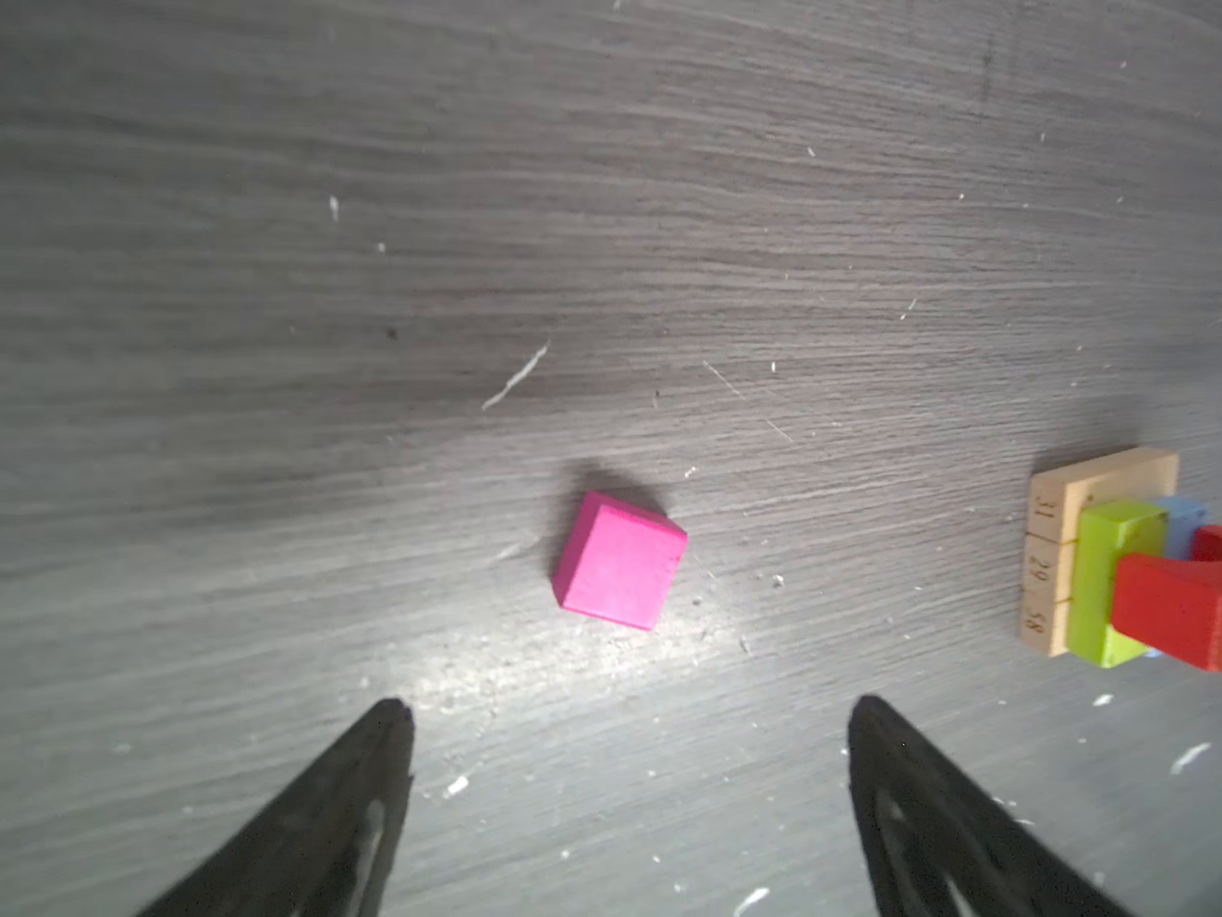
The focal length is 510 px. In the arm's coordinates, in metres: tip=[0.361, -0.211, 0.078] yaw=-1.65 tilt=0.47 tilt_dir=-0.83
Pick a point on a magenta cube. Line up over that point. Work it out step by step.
Magenta cube: at (619, 562)
Going straight down, the gripper lands at: (556, 606)
Offset right in the image ≈ 0.016 m
Offset up in the image ≈ 0.011 m
Image right, in the arm's axes = (cos(yaw), sin(yaw)) = (cos(-1.65), sin(-1.65)) = (-0.079, -0.997)
Image up, in the arm's axes = (-sin(yaw), cos(yaw)) = (0.997, -0.079)
Move = offset right × image right + offset up × image up = 0.016 × (-0.079, -0.997) + 0.011 × (0.997, -0.079) = (0.010, -0.017) m
New position = tip + move = (0.361, -0.211) + (0.010, -0.017) = (0.371, -0.228) m
Length of the move = √(0.010² + (-0.017)²) = 0.01972 m
Lined up already (within 0.02 m)? 0.01972 < 0.02, so yes
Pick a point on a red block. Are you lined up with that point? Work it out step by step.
Red block: at (1174, 604)
Going straight down, the gripper lands at: (556, 606)
Offset right in the image ≈ 0.217 m
Offset up in the image ≈ -0.018 m
Image right, in the arm's axes = (cos(yaw), sin(yaw)) = (cos(-1.65), sin(-1.65)) = (-0.079, -0.997)
Image up, in the arm's axes = (-sin(yaw), cos(yaw)) = (0.997, -0.079)
Move = offset right × image right + offset up × image up = 0.217 × (-0.079, -0.997) + (-0.018) × (0.997, -0.079) = (-0.035, -0.215) m
New position = tip + move = (0.361, -0.211) + (-0.035, -0.215) = (0.326, -0.426) m
Length of the move = √((-0.035)² + (-0.215)²) = 0.218 m
Lined up (within 0.02 m)? 0.218 ≥ 0.02, so no
